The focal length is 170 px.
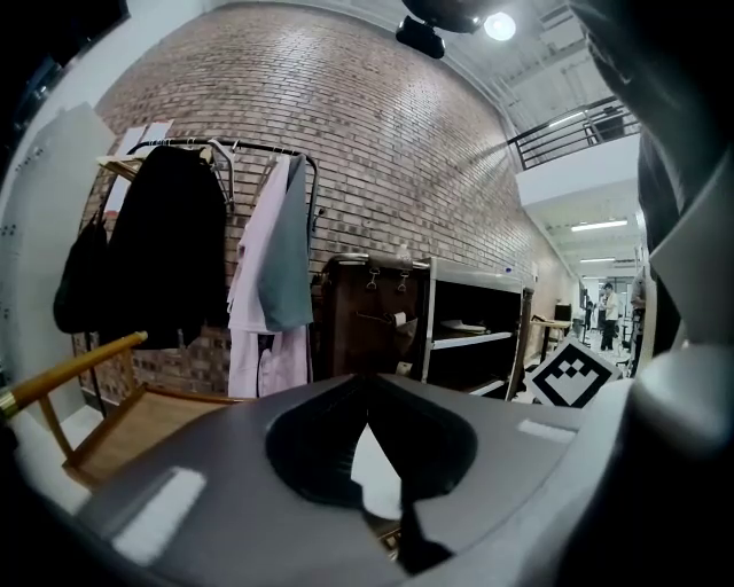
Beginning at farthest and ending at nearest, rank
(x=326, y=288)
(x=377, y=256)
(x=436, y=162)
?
(x=436, y=162), (x=326, y=288), (x=377, y=256)

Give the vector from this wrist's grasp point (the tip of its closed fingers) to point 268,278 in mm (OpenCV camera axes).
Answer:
(-230, -82, 254)

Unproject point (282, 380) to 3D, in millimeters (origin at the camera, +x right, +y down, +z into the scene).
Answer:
(-249, 267, 454)

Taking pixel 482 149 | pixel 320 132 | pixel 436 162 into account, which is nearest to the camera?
pixel 320 132

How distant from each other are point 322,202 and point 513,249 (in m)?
2.35

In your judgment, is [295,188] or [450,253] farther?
[450,253]

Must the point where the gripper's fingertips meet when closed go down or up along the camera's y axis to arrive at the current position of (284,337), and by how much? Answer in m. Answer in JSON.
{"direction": "down", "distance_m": 0.089}

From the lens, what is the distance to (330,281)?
1.909 feet

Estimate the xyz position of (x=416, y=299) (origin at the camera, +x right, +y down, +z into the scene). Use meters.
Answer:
(0.178, 0.032, 0.596)

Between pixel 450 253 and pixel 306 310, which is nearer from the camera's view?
pixel 306 310

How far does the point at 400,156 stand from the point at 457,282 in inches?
42.43

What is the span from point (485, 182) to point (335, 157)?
1.78 m

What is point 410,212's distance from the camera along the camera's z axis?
1.11 m

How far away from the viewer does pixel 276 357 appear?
47.3 cm

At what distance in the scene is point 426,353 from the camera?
55.9 centimetres

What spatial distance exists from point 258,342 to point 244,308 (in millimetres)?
197

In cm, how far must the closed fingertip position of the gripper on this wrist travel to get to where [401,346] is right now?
44.3

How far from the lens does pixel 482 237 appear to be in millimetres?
1485

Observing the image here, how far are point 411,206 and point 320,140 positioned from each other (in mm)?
731

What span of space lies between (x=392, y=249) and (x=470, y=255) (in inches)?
33.03

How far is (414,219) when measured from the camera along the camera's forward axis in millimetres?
1124

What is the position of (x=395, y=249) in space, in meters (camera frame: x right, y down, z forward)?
(0.179, -0.259, 1.058)

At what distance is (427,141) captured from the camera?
120.4 centimetres

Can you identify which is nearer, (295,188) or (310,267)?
(295,188)

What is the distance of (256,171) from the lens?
2.339ft

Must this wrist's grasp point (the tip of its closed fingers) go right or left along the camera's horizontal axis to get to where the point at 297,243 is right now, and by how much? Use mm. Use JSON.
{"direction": "left", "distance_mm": 179}

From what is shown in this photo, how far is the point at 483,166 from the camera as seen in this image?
5.231ft
